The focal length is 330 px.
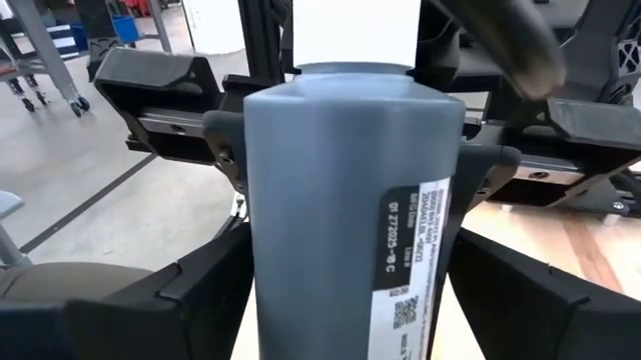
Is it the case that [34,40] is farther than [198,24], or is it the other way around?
[198,24]

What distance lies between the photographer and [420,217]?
2.72 inches

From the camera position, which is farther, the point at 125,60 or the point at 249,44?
the point at 249,44

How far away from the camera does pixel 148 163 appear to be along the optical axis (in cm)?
206.1

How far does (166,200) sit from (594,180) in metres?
1.879

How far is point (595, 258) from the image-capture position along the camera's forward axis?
1.085ft

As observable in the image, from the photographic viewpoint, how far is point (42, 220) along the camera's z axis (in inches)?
65.01

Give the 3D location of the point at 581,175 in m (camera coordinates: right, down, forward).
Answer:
(0.092, -0.002, 0.114)

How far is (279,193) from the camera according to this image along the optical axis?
69 millimetres

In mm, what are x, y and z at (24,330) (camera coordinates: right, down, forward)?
(-31, 16, 34)

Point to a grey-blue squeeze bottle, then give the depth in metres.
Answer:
(341,200), 0.064 metres

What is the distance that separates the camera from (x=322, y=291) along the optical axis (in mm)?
72

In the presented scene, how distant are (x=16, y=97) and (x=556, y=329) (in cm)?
446.3

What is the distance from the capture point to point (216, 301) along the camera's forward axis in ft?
0.243

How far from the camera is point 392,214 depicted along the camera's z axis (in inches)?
2.60

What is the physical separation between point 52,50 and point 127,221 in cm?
194.6

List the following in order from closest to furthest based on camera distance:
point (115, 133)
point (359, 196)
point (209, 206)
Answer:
point (359, 196) < point (209, 206) < point (115, 133)

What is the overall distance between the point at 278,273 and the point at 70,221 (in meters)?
2.021
